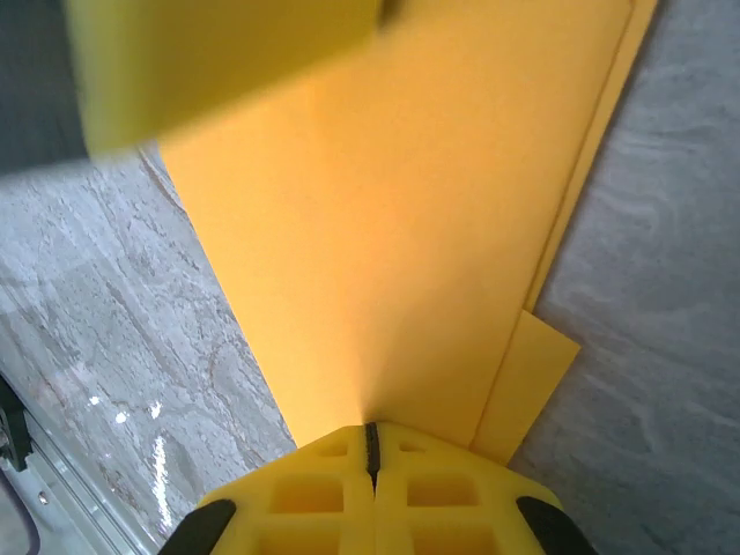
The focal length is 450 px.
(1) which is deeper the surface at [24, 363] or the paper at [393, 231]
Solution: the surface at [24, 363]
(2) Estimate the camera's range to the surface at [593, 171].
Solution: about 5.6 cm
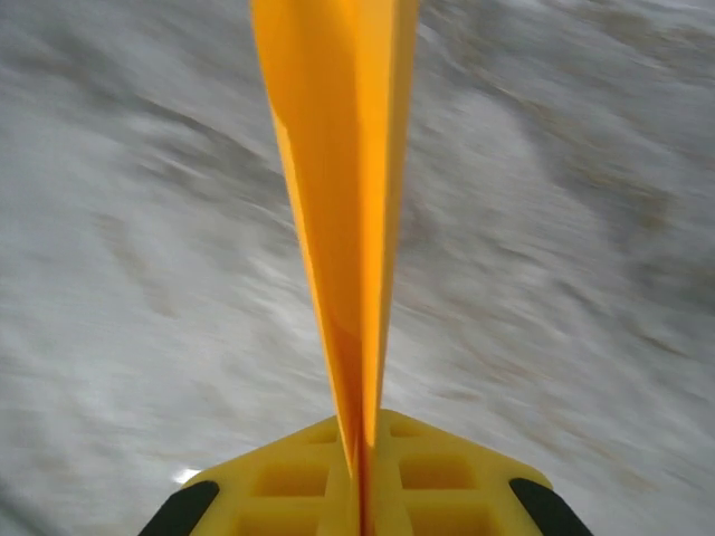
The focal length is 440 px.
(3) which is deeper the surface at [65, 120] or the surface at [196, 421]
Solution: the surface at [65, 120]
(4) Estimate the camera's range to the surface at [246, 247].
Solution: about 34.1 cm
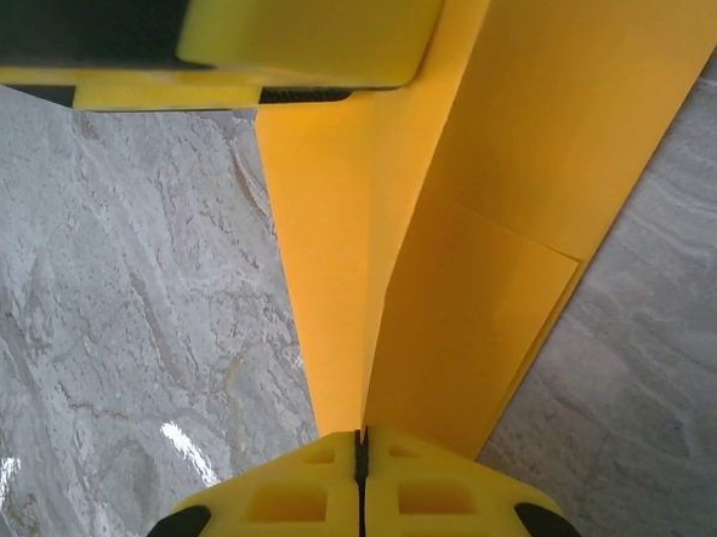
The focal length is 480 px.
(5) which is deeper the sheet at [477, 298] or the surface at [221, 492]
Solution: the sheet at [477, 298]
(6) Estimate the camera's range to the surface at [661, 133].
Solution: about 8.2 cm
